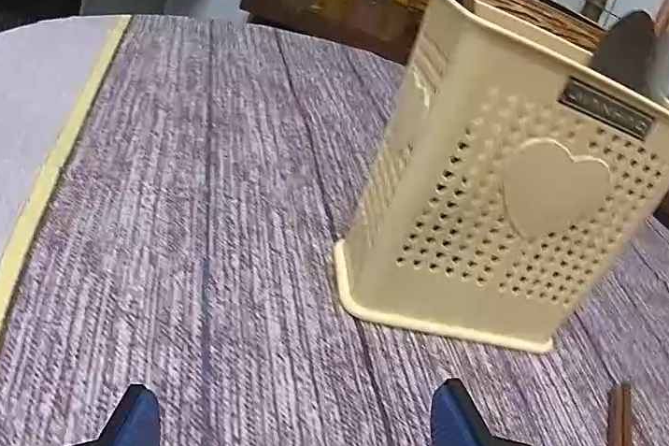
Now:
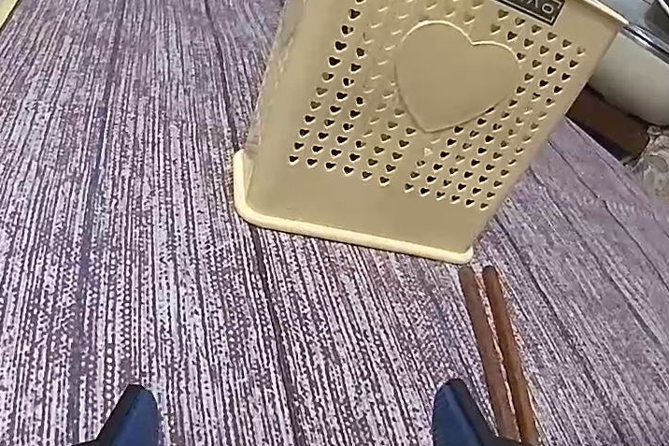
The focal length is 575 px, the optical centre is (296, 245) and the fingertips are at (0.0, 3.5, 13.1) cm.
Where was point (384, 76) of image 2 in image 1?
[491, 187]
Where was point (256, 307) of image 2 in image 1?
[366, 401]
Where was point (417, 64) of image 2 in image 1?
[522, 178]
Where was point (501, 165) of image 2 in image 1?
[586, 265]
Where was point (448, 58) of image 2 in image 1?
[551, 173]
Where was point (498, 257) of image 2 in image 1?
[573, 345]
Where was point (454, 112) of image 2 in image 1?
[550, 220]
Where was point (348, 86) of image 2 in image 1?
[459, 196]
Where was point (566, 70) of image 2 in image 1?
[651, 180]
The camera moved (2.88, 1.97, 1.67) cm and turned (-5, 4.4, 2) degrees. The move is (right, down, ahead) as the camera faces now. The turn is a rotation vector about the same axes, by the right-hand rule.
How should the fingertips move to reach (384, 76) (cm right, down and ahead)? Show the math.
Same point in image 1: (491, 187)
Lens distortion: too large to triangulate
Depth by eye ≈ 21.9 cm
Right of the camera ≈ 3.5 cm
Down from the camera ≈ -6.7 cm
From the fingertips = (right, down, depth) - fingertips = (3.5, -6.7, 21.9) - (0.0, 3.5, 13.1) = (3.5, -10.2, 8.8) cm
Between the fingers? no
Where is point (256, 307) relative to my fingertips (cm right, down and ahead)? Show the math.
Same point in image 1: (366, 401)
Lens distortion: small
Corrected for the turn = (366, 401) rotated by (5, -4.4, -2) degrees = (325, 346)
Shift in x = 325 - 256 = 69 px
Pixels from centre = 325 - 296 = 29 px
Depth = (focal length * move right - pixels from centre * move ahead) / shift = (575 * 2.88 - 29 * 1.67) / 69 = (1656 - 48.43) / 69 = 1607.57 / 69 = 23.3 cm
Right of the camera = (x - centre x) * depth / focal length = (256 - 296) * 23.3 / 575 = -1.6 cm
Down from the camera = (y - centre y) * depth / focal length = (307 - 245) * 23.3 / 575 = 2.5 cm
From the fingertips = (right, down, depth) - fingertips = (-1.6, 2.5, 23.3) - (0.0, 3.5, 13.1) = (-1.6, -1.0, 10.2) cm
Between the fingers? no
